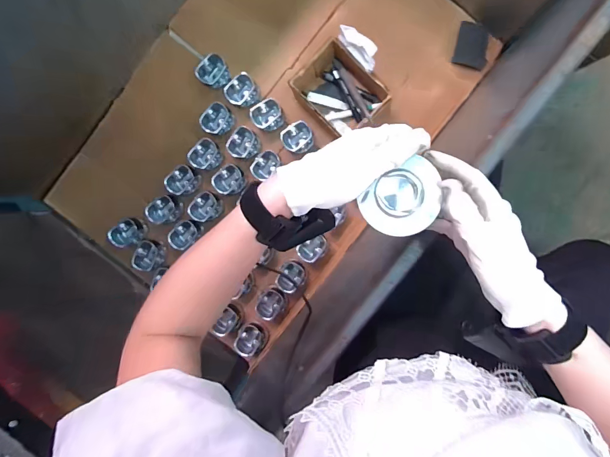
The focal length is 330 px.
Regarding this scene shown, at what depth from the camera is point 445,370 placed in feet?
1.113

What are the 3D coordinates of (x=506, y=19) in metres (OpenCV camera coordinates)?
(0.460, -0.478, 0.712)

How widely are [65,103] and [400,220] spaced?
87.1 cm

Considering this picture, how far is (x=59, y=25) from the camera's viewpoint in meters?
0.641

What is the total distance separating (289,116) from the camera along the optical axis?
86.1 centimetres

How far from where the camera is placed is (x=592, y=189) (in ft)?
3.179

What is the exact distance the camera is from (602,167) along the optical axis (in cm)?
95.5

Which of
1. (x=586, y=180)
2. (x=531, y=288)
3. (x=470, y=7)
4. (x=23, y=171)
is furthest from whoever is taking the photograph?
(x=586, y=180)

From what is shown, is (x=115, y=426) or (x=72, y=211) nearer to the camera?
(x=115, y=426)

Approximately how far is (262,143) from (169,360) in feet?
2.028

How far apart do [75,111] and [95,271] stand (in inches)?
21.98

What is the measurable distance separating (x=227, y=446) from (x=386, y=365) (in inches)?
6.76

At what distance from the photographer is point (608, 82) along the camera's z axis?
909 millimetres

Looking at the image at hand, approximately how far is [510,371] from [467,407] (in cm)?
16.0

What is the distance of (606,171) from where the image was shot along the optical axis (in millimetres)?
955

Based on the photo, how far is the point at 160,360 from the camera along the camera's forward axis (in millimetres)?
339

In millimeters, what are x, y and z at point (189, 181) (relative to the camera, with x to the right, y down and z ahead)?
(-292, -123, 878)

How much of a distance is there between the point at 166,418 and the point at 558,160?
3.986 ft

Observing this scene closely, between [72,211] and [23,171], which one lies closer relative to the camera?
[23,171]

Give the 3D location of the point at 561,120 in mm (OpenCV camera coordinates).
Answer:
(798, -336, 965)

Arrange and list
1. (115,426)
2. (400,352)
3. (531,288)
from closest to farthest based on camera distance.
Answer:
1. (115,426)
2. (531,288)
3. (400,352)

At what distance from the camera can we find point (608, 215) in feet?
3.150

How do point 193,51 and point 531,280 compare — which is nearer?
point 531,280
